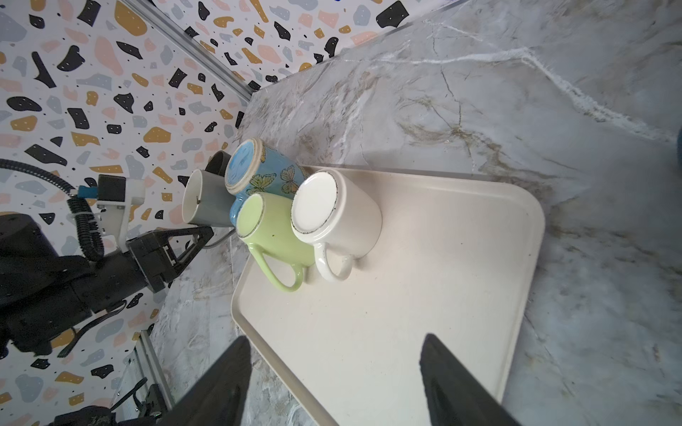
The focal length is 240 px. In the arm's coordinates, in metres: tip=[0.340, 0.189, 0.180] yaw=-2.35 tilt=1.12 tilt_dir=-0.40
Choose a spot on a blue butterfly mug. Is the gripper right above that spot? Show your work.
Blue butterfly mug: pixel (259, 170)
Going straight down, the gripper lands at: (450, 355)
Offset right in the image: about -0.166 m
Offset up in the image: about 0.195 m
Image right, in the arm's axes = (cos(yaw), sin(yaw)) = (cos(-2.35), sin(-2.35)) = (-0.703, -0.711)
Image up, in the arm's axes = (-sin(yaw), cos(yaw)) = (0.711, -0.703)
Move = offset right * image right + offset up * image up = -0.166 * (-0.703, -0.711) + 0.195 * (0.711, -0.703) = (0.255, -0.019) m
New position = tip + move = (0.340, 0.189) + (0.255, -0.019) = (0.595, 0.170) m
Distance to move = sqrt(0.255^2 + (-0.019)^2) = 0.256 m
Lined up (within 0.02 m)? 0.256 >= 0.02, so no
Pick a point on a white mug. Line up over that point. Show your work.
White mug: pixel (335, 212)
Going straight down, the gripper lands at: (450, 355)
Offset right in the image: about -0.061 m
Offset up in the image: about 0.114 m
Image right, in the arm's axes = (cos(yaw), sin(yaw)) = (cos(-2.35), sin(-2.35)) = (-0.703, -0.711)
Image up, in the arm's axes = (-sin(yaw), cos(yaw)) = (0.711, -0.703)
Move = offset right * image right + offset up * image up = -0.061 * (-0.703, -0.711) + 0.114 * (0.711, -0.703) = (0.124, -0.037) m
New position = tip + move = (0.340, 0.189) + (0.124, -0.037) = (0.464, 0.152) m
Distance to move = sqrt(0.124^2 + (-0.037)^2) = 0.129 m
Lined up already (within 0.02 m)? 0.129 >= 0.02, so no
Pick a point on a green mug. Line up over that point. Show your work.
Green mug: pixel (264, 219)
Going straight down, the gripper lands at: (450, 355)
Offset right in the image: about -0.148 m
Offset up in the image: about 0.126 m
Image right, in the arm's axes = (cos(yaw), sin(yaw)) = (cos(-2.35), sin(-2.35)) = (-0.703, -0.711)
Image up, in the arm's axes = (-sin(yaw), cos(yaw)) = (0.711, -0.703)
Move = offset right * image right + offset up * image up = -0.148 * (-0.703, -0.711) + 0.126 * (0.711, -0.703) = (0.194, 0.017) m
New position = tip + move = (0.340, 0.189) + (0.194, 0.017) = (0.534, 0.206) m
Distance to move = sqrt(0.194^2 + 0.017^2) = 0.195 m
Lined up already (within 0.02 m)? 0.195 >= 0.02, so no
